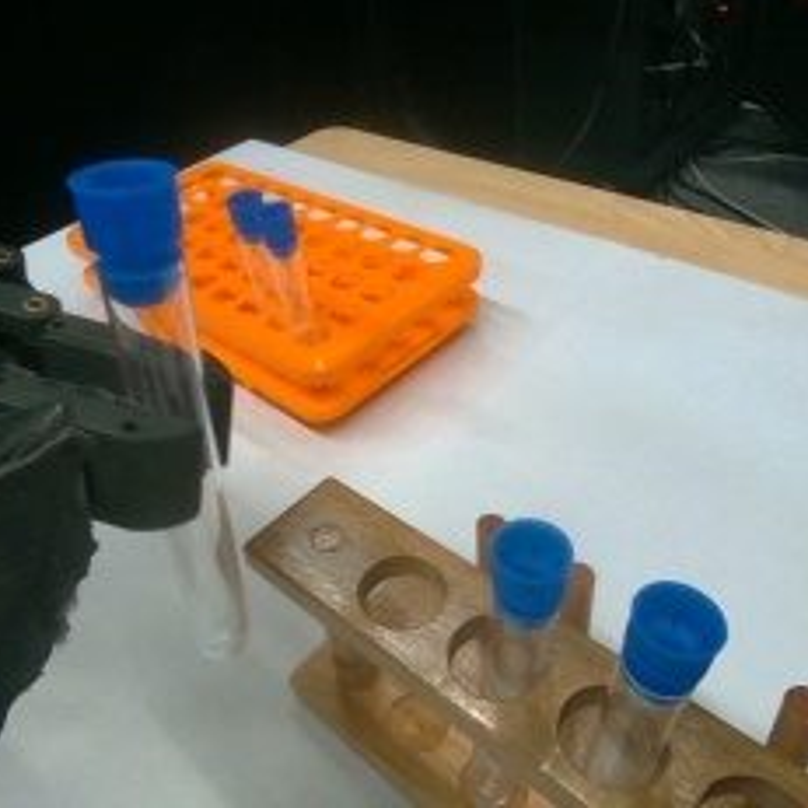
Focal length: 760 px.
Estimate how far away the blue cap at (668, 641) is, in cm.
13.9
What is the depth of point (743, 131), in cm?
203.6
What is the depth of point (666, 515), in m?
0.309
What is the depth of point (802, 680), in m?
0.250
